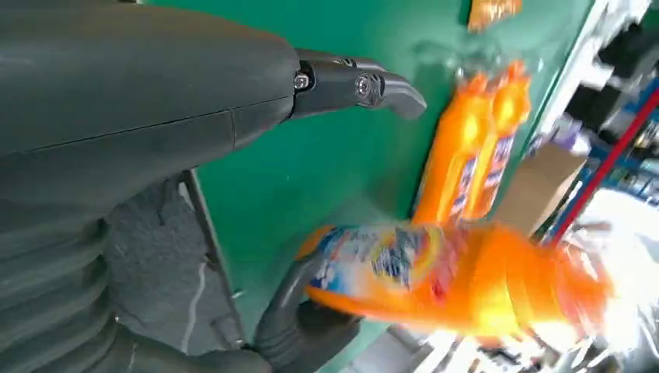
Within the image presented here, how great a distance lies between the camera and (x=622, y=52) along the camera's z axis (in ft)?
2.35

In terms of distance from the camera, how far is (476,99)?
389mm
